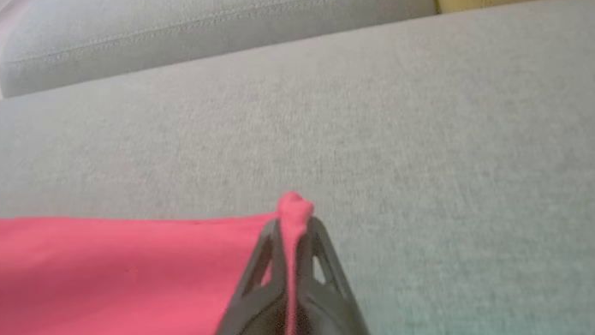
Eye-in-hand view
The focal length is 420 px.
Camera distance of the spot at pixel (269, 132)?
Around 230 mm.
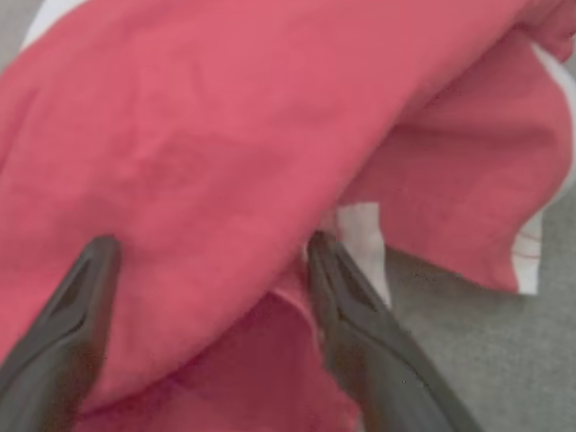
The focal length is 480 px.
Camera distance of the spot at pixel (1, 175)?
Around 103 mm.
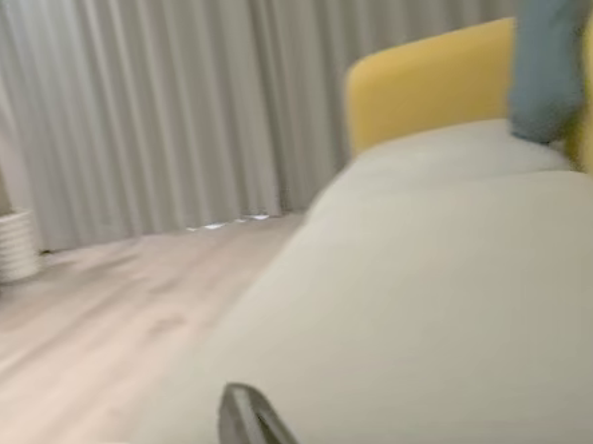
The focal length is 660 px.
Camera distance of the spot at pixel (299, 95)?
Around 3825 mm.
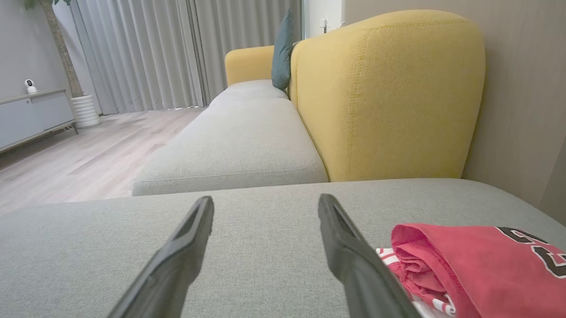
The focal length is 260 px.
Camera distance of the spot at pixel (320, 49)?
Around 925 mm.
